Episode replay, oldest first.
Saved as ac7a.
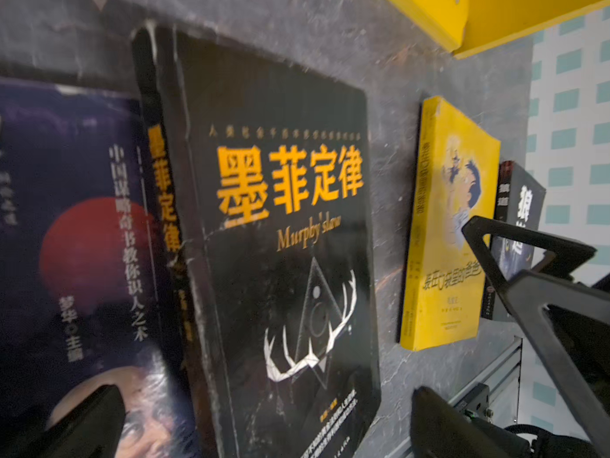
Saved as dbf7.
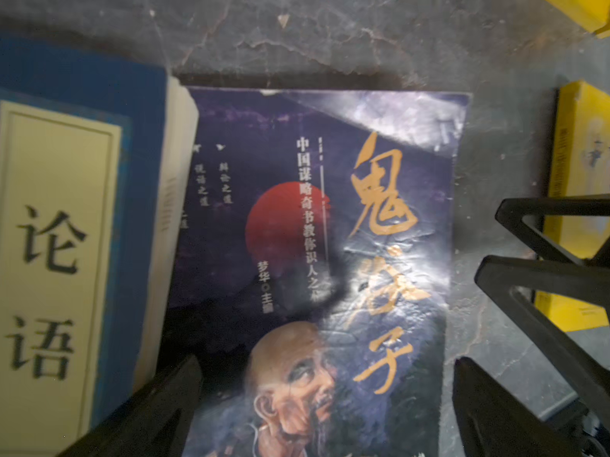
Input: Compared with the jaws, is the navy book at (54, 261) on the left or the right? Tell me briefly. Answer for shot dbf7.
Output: Left, judging by the image.
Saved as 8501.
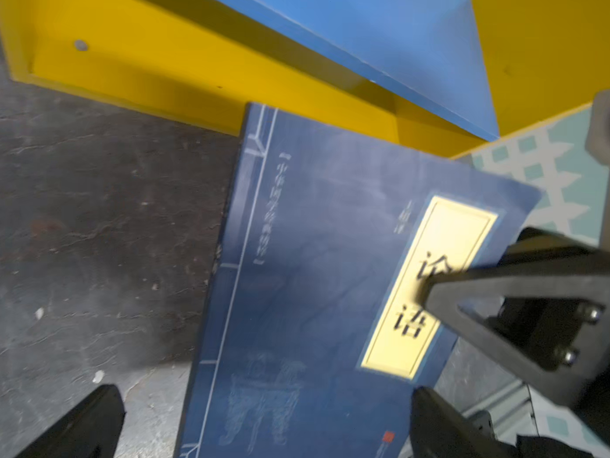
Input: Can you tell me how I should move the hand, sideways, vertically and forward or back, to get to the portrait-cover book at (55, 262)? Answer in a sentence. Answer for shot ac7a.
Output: Head 67 mm to the left, 37 mm up and 22 mm forward.
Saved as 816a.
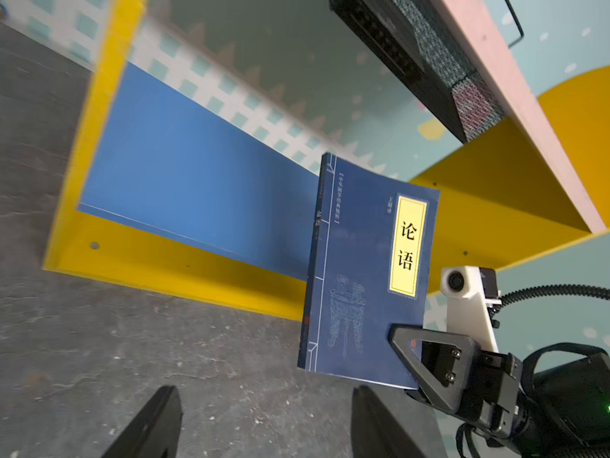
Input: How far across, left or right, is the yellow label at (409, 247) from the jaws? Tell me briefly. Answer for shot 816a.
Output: About 149 mm to the right, I think.
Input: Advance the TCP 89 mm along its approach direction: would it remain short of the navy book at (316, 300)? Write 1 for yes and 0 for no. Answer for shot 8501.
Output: 0
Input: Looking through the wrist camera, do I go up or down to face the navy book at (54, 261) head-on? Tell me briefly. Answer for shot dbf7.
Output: Needs to go up.
